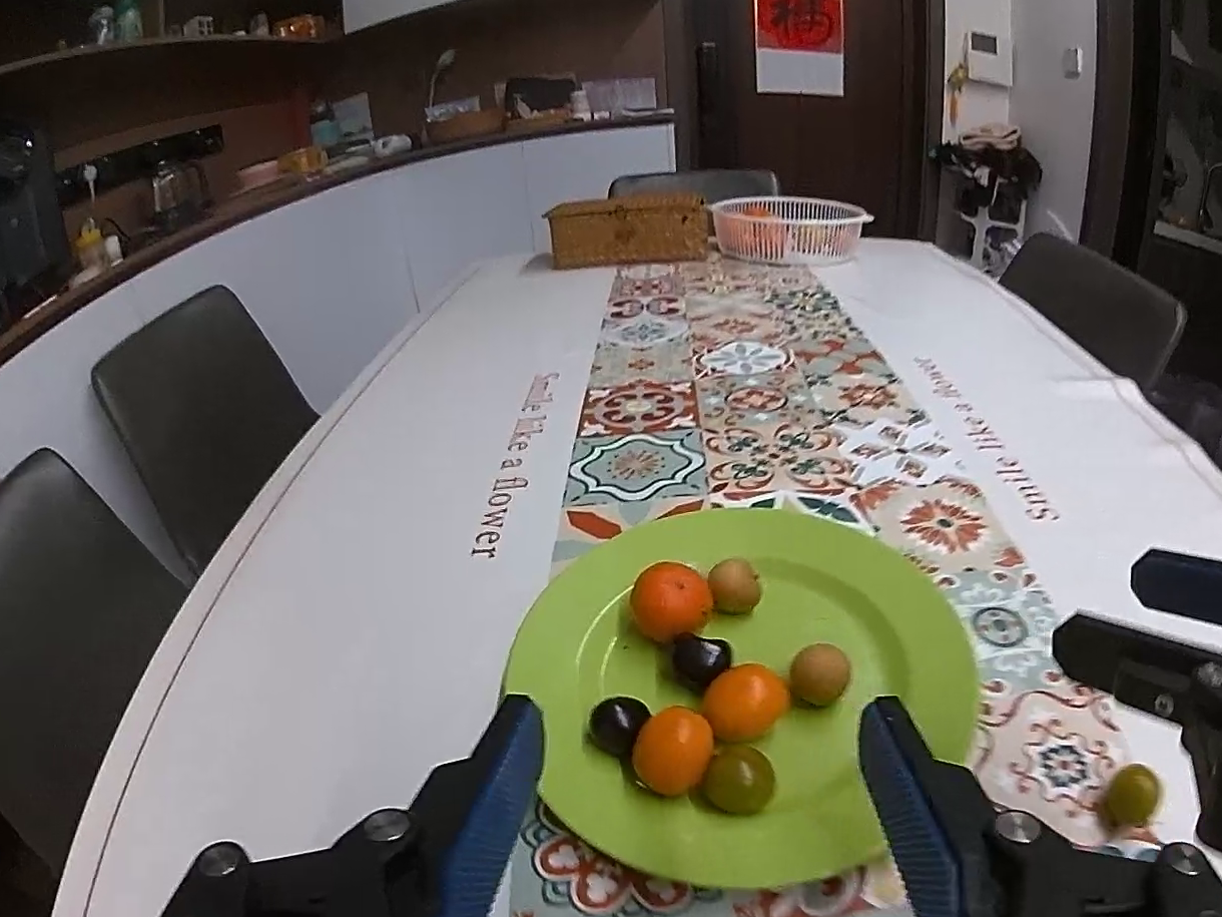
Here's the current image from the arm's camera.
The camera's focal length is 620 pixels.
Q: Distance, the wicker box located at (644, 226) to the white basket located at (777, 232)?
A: 0.208 m
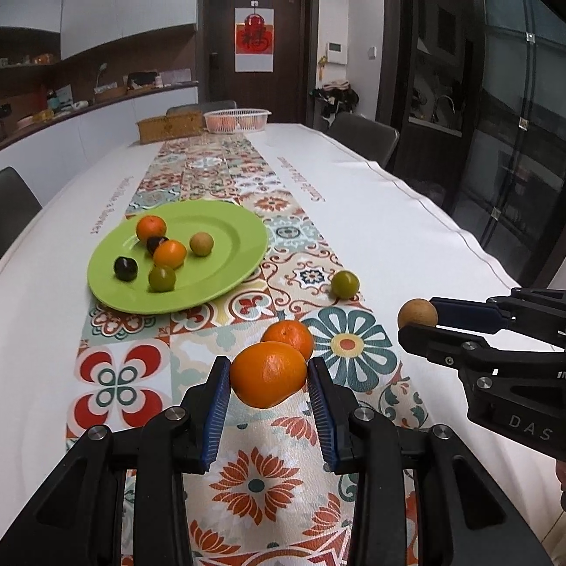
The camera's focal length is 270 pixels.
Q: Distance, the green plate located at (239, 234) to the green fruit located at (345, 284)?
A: 0.143 m
